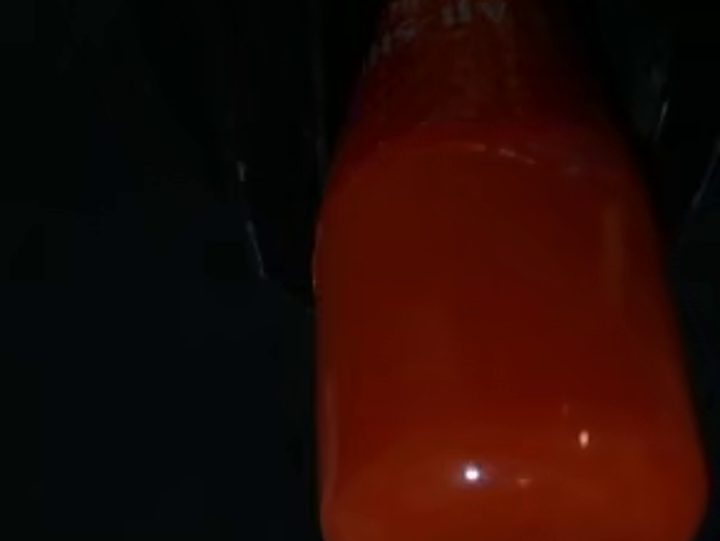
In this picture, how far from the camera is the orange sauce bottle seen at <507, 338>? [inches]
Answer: 2.5
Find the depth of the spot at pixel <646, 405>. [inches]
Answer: 2.5
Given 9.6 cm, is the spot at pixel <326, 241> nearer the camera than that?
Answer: yes
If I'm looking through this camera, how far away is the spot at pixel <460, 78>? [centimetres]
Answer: 7.0
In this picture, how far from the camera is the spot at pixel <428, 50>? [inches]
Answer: 2.9
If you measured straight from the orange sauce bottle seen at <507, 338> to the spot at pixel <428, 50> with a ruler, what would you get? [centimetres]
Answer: 2.3
